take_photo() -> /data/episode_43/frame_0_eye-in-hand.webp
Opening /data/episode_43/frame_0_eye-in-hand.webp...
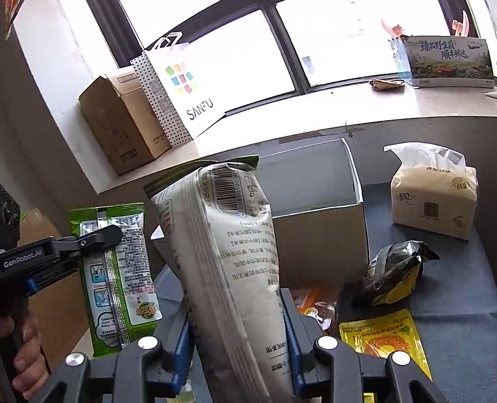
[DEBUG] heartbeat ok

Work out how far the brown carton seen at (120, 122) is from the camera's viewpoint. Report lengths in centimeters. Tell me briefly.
Close to 81 cm.
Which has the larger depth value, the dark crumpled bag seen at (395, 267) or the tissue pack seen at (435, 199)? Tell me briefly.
The tissue pack is further.
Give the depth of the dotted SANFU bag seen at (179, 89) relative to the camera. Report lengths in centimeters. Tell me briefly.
Close to 87 cm.
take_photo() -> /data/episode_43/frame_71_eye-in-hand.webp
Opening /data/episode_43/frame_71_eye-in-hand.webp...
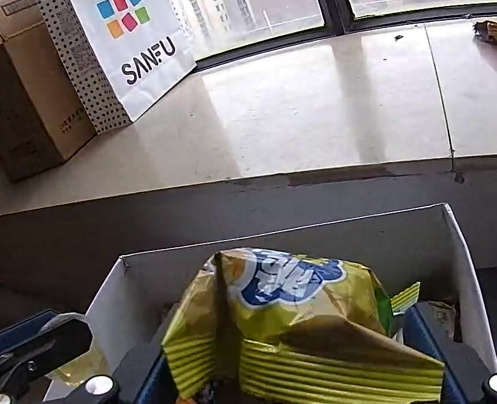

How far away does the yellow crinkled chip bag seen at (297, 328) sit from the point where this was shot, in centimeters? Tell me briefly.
9 cm, roughly.
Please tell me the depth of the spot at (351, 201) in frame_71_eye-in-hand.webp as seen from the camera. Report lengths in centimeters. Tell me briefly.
It's roughly 31 cm from the lens.
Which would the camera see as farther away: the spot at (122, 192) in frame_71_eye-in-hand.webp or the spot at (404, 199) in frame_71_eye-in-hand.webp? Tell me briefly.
The spot at (122, 192) in frame_71_eye-in-hand.webp is more distant.
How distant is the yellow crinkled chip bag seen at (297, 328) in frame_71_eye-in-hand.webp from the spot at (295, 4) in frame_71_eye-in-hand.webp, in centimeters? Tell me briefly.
They're about 83 cm apart.
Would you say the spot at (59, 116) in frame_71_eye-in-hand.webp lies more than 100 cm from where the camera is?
no
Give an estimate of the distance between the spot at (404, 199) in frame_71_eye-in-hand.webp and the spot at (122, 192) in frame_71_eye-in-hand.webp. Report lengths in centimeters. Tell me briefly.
Around 31 cm, point to point.
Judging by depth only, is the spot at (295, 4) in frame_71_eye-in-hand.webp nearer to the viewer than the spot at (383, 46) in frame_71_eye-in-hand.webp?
no
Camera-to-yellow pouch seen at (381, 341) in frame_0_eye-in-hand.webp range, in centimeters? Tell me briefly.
About 20 cm.
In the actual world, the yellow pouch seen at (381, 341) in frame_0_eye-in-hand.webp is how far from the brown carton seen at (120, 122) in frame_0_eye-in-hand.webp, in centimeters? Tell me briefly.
Straight line: 97 cm.
